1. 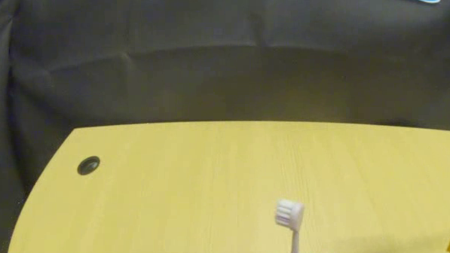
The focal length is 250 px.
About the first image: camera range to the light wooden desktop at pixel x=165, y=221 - 0.323 meters
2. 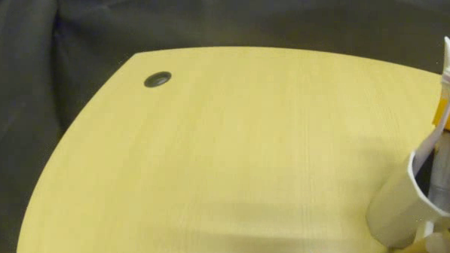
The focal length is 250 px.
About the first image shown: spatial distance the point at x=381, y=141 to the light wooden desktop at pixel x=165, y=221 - 0.477 meters
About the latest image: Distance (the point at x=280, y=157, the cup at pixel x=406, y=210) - 0.173 meters
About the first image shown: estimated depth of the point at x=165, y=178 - 0.404 meters
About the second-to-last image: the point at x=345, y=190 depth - 0.347 meters
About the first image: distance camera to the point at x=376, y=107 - 0.492 meters
